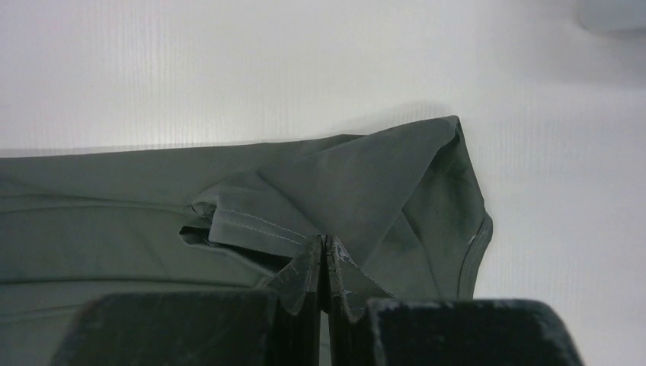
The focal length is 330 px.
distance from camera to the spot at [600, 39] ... 0.249 m
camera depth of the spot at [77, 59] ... 0.275 m
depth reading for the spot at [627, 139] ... 0.253 m
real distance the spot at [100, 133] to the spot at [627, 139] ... 0.428 m
